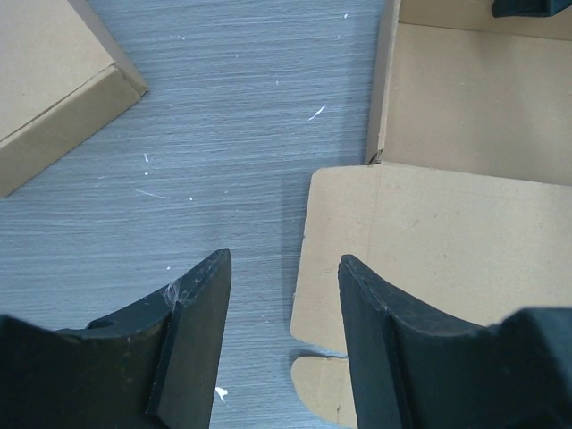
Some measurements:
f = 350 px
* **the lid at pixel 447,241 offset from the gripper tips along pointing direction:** 3.8 inches
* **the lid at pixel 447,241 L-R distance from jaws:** right 5.6 inches
